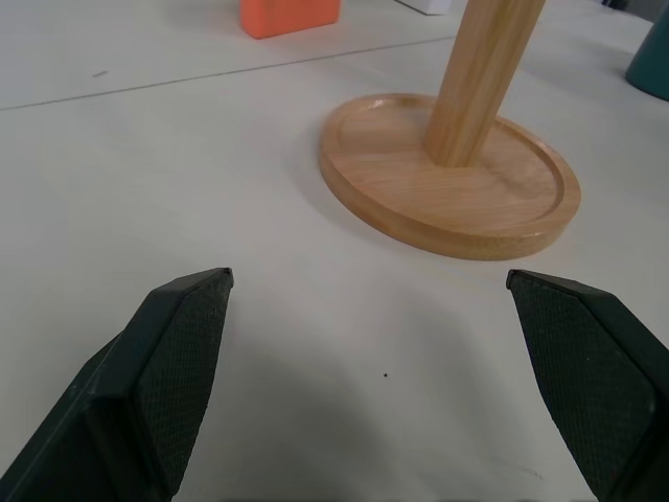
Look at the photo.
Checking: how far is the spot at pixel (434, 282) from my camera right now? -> 162 millimeters
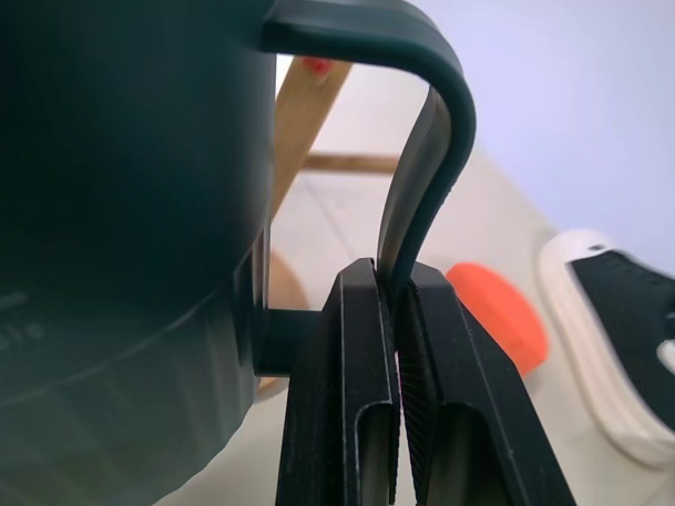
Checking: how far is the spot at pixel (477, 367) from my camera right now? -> 62 millimeters
